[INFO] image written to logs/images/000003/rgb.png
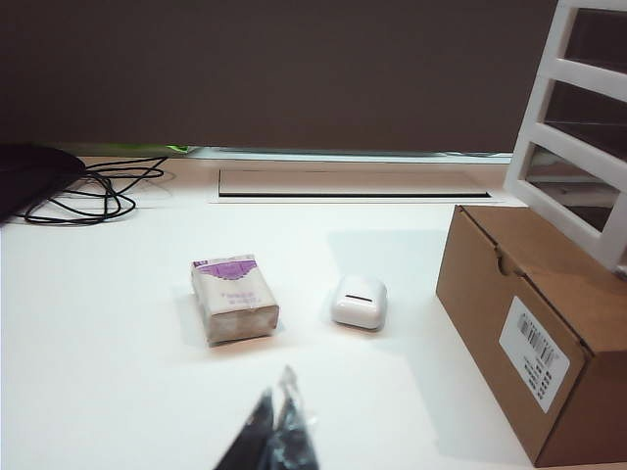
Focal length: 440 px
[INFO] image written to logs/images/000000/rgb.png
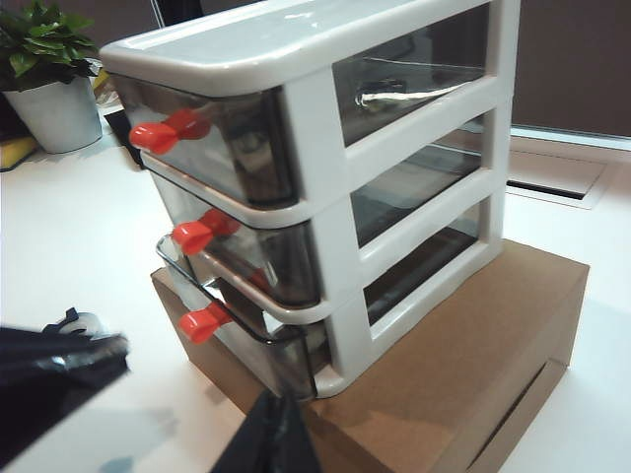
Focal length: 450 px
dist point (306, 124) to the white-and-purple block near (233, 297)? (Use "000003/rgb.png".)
Roughly 403 mm
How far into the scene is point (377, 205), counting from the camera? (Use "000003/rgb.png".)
Roughly 570 mm
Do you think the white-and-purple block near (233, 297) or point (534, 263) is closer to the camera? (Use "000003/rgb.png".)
Point (534, 263)
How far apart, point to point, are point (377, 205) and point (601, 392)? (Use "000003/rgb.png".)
Roughly 364 mm
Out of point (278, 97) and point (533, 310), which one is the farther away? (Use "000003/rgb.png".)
Point (278, 97)
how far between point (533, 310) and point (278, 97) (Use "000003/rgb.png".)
Roughly 493 mm
